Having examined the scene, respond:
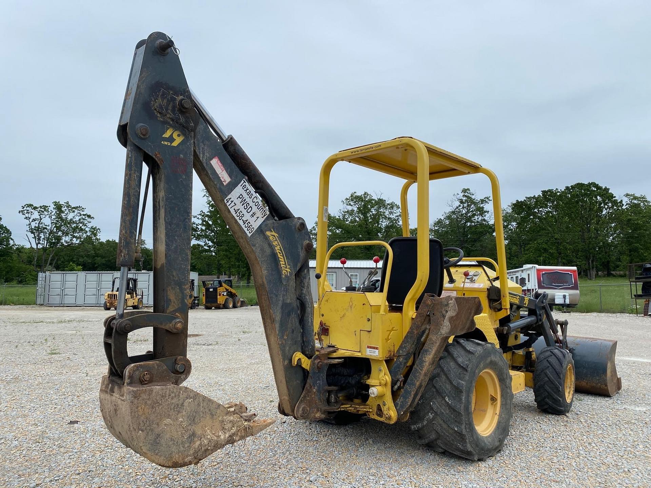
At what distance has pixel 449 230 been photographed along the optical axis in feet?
172

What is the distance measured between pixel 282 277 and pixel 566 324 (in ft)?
15.9

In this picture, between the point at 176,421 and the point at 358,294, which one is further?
the point at 358,294

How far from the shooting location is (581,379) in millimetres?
6910

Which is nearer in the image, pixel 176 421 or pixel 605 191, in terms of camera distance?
pixel 176 421

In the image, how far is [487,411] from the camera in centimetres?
471

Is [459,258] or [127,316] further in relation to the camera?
[459,258]

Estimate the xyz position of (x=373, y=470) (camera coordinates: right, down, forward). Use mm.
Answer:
(383, 1823, 4117)

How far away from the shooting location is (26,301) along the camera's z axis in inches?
1336

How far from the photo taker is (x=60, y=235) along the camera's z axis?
65500 mm

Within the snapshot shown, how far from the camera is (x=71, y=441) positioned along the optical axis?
4.98m

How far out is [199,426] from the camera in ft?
10.3

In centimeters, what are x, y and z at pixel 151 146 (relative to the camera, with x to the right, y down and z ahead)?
(-110, -61, 323)

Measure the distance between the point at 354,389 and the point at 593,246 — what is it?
212 feet

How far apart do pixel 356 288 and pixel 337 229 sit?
47778mm

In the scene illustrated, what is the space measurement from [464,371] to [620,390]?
4.52 metres

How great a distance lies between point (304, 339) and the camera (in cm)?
405

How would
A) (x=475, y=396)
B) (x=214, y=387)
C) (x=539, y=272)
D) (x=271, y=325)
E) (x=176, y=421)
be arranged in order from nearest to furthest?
(x=176, y=421) < (x=271, y=325) < (x=475, y=396) < (x=214, y=387) < (x=539, y=272)

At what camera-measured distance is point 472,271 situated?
6.12 metres

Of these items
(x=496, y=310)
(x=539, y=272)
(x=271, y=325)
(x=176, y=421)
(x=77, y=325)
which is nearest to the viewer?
(x=176, y=421)

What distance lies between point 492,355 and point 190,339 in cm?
1066

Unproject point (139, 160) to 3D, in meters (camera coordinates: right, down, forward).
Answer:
(-1.16, -0.52, 3.19)

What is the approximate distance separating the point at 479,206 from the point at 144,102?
5230cm
